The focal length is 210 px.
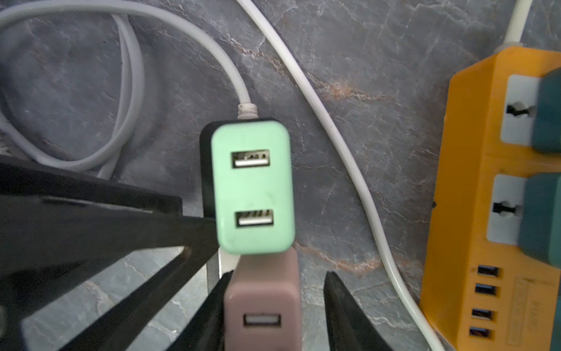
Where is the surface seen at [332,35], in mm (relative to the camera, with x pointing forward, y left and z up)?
(139, -35, 90)

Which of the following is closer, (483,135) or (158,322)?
(483,135)

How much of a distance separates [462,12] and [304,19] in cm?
10.7

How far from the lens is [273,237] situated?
0.221ft

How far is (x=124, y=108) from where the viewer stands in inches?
5.48

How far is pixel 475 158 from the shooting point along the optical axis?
0.375 ft

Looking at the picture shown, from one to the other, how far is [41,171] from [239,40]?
0.409ft

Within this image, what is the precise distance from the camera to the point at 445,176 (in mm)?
134

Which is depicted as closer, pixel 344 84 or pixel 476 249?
pixel 476 249

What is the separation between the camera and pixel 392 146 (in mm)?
141

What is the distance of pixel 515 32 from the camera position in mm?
124

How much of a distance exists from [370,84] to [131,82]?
6.44 inches

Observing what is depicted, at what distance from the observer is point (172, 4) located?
0.458ft

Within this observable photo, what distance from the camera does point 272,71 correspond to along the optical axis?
0.460 feet

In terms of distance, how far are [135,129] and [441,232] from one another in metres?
0.214

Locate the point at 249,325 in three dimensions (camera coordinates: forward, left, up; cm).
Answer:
(7.0, 1.0, -4.6)

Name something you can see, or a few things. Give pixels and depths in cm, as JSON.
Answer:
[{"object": "orange strip", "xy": [477, 180], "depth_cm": 11.2}, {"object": "mint-green plug", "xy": [252, 186], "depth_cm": 6.7}, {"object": "dusty-pink plug", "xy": [262, 307], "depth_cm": 6.8}]

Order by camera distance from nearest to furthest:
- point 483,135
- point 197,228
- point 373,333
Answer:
1. point 373,333
2. point 197,228
3. point 483,135
